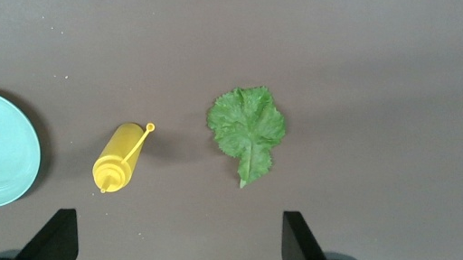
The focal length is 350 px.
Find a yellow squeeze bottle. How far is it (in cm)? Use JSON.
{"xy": [112, 171], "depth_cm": 42.0}
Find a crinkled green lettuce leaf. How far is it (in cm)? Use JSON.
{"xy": [245, 121], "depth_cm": 55.8}
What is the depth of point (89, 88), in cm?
55.0
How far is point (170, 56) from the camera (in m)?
0.54
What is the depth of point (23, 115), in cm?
52.9
